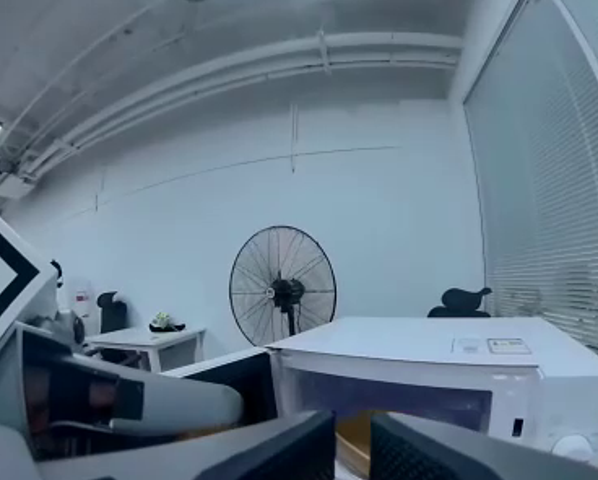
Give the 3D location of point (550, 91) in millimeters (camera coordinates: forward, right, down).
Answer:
(633, 953, -681)

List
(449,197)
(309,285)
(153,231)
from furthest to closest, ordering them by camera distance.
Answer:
1. (153,231)
2. (449,197)
3. (309,285)

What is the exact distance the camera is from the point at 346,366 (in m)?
0.26

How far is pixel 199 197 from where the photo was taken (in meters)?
2.20

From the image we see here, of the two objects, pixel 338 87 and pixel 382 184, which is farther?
pixel 338 87

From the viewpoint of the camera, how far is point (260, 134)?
2144mm

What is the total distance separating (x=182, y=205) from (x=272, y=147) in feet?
3.08

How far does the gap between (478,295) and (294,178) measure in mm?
1553

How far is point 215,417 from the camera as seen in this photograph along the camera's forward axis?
0.11 m

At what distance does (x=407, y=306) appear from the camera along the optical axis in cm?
154.1

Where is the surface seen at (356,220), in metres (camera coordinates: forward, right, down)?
(1.782, 0.416, -0.150)

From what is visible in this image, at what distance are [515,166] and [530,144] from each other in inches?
6.22

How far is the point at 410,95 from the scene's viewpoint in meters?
1.87

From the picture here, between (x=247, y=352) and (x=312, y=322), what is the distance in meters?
1.13

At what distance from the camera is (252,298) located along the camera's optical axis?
1.49 meters

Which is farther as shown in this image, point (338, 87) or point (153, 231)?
point (153, 231)

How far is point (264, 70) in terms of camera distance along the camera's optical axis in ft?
5.92

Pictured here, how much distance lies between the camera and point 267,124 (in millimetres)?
2144

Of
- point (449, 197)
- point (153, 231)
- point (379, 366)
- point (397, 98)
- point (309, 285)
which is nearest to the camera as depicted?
point (379, 366)

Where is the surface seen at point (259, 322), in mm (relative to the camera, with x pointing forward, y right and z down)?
(1463, -255, 496)

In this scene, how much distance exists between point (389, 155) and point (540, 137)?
1.13m

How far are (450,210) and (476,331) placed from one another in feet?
5.08

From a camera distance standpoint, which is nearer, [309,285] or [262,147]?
[309,285]
